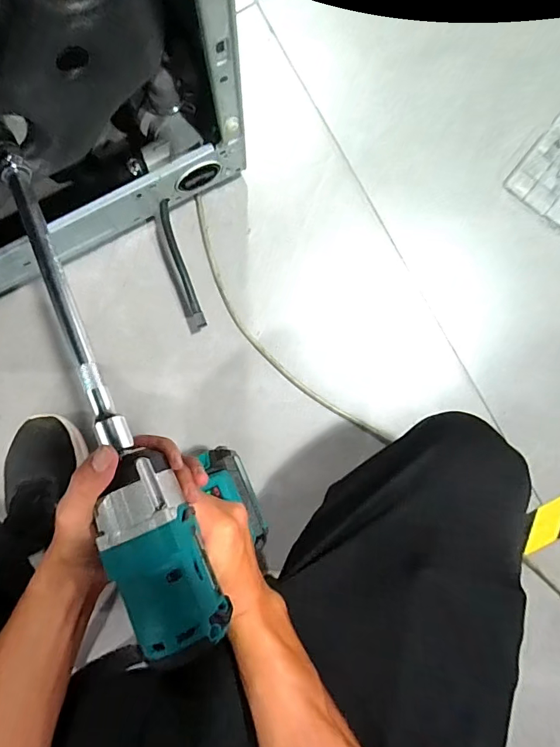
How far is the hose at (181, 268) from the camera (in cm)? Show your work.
Edge pixels: (160, 203), (200, 330)
True span ~ 16.9 cm
Span in pixels = sqrt((200 - 160)**2 + (330 - 203)**2) = 133 px
Focal length ~ 450 px
Distance from the camera = focal length * true span / span in pixels = 450 * 16.9 / 133 = 57.2 cm
